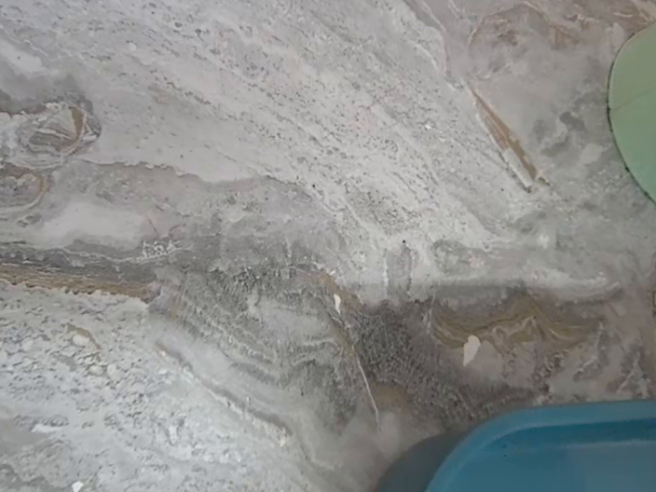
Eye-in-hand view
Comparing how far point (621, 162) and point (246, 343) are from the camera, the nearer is point (246, 343).
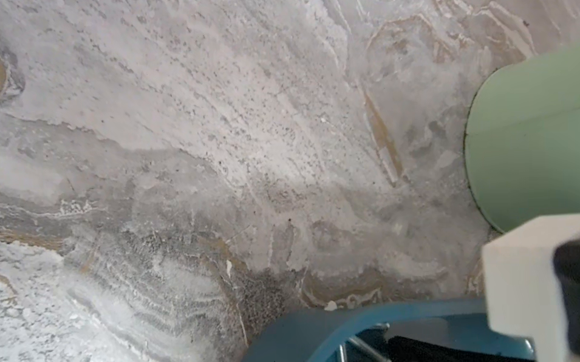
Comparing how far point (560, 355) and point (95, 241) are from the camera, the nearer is point (560, 355).
